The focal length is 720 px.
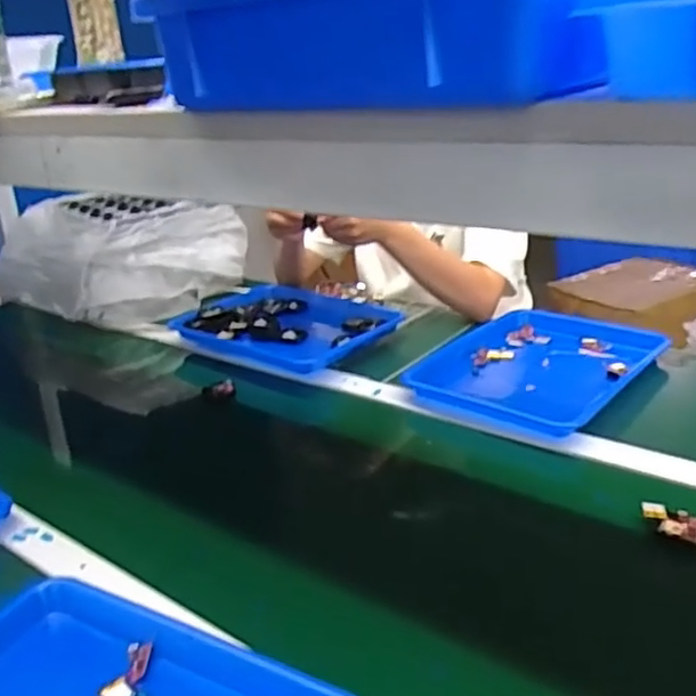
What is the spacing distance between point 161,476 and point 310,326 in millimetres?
419

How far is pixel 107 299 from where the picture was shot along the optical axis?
120.7cm

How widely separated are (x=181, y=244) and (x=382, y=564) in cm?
65.0

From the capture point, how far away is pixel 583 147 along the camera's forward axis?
0.951ft

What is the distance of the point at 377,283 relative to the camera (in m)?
1.345

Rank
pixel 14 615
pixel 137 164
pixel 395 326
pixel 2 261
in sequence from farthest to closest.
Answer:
1. pixel 2 261
2. pixel 395 326
3. pixel 14 615
4. pixel 137 164

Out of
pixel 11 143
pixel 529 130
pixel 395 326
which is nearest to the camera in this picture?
pixel 529 130

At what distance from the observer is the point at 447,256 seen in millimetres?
1107

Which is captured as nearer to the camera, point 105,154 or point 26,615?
point 105,154

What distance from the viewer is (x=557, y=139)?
0.962 feet

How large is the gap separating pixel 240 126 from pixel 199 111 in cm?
3.1

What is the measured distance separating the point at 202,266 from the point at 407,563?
61.9 centimetres

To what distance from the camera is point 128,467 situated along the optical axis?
1.304m

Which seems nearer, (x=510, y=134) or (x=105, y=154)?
(x=510, y=134)

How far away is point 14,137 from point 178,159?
0.637ft

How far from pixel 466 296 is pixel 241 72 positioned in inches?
30.92

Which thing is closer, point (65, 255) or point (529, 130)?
point (529, 130)

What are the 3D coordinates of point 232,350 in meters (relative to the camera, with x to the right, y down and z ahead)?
(-0.175, 0.003, 1.089)

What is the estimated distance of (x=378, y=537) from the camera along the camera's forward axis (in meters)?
1.114

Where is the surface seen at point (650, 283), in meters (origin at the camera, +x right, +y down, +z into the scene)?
(0.960, -0.207, 2.304)

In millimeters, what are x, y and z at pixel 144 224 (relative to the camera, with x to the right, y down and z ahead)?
(-352, -214, 1223)

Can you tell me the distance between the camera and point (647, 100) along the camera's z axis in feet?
0.879

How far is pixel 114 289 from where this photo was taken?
121.2 cm
